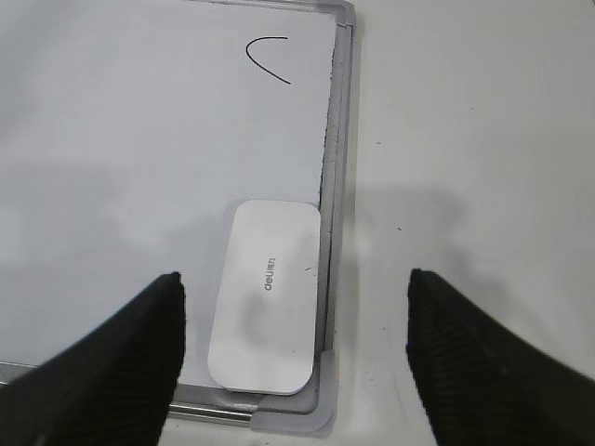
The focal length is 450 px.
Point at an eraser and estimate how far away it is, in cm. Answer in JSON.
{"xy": [265, 295], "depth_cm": 27.8}
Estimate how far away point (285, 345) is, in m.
0.263
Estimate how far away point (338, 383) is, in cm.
29.2
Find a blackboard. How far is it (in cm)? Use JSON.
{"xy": [337, 138], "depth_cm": 40.7}
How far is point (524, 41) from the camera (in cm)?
50.9
